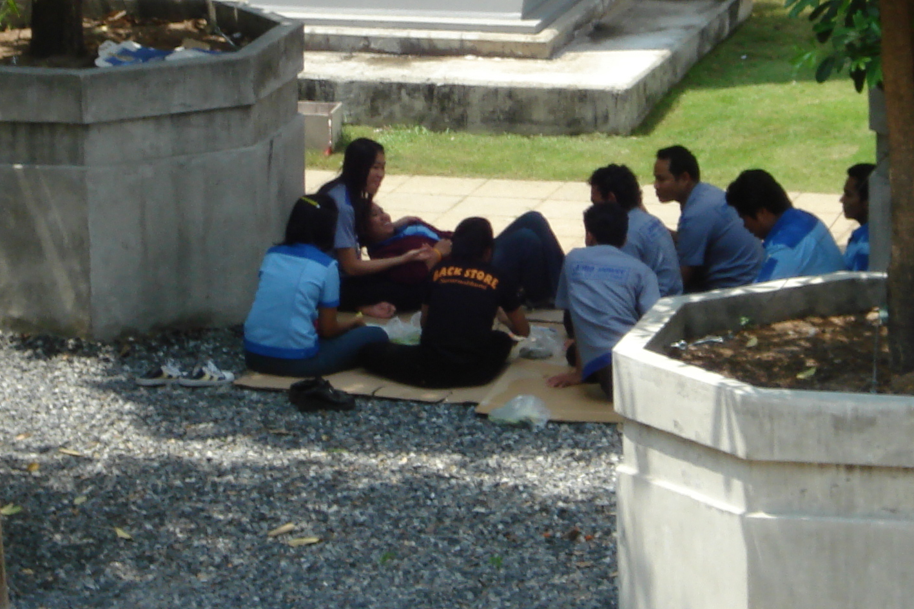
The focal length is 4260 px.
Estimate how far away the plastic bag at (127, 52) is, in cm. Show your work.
Edge pixels: (96, 54), (170, 54)
Real size ≈ 33.6 cm
Apparent size = 170 - 96 = 74 px
Distance = focal length * real size / apparent size = 4260 * 33.6 / 74 = 1934.3 cm
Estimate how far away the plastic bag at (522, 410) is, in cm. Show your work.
Edge pixels: (489, 412), (548, 419)
Real size ≈ 23.2 cm
Apparent size = sqrt((548 - 489)^2 + (419 - 412)^2) = 59 px
Distance = focal length * real size / apparent size = 4260 * 23.2 / 59 = 1675.1 cm
